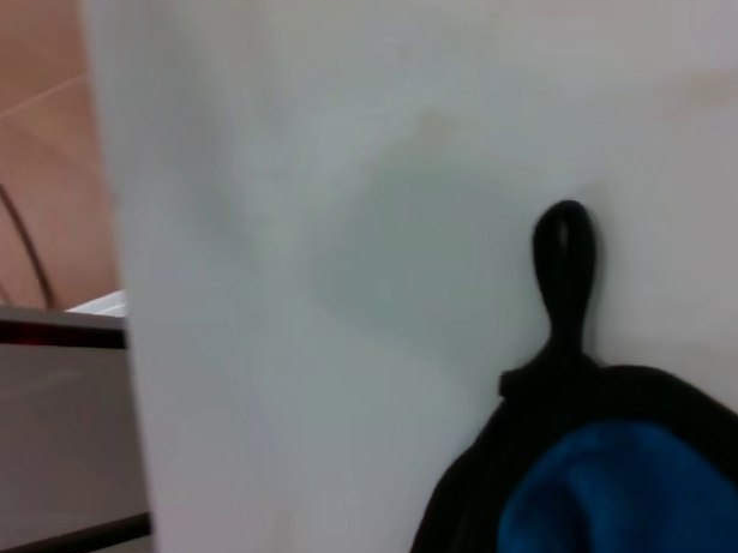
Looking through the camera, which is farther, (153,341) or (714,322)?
(153,341)

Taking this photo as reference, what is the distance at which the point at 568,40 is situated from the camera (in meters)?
0.200

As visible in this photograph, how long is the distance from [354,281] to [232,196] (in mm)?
54

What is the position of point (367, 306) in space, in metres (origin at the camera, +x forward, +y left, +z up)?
(0.222, 0.000, -0.009)

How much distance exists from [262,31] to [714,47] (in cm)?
13.7

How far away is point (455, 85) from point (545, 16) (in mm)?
30

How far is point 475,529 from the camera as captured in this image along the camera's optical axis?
195 millimetres

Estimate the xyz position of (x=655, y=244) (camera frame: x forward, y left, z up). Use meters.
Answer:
(0.188, -0.074, 0.008)

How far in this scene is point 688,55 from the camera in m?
0.187

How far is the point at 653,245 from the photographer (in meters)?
0.188

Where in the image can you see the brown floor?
[29,136]

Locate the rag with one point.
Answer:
[623, 502]

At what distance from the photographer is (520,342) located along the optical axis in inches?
7.93

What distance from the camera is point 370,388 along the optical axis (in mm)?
221

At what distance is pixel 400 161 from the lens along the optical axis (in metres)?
0.219

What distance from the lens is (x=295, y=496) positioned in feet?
0.758

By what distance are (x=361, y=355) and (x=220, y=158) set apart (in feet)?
0.275
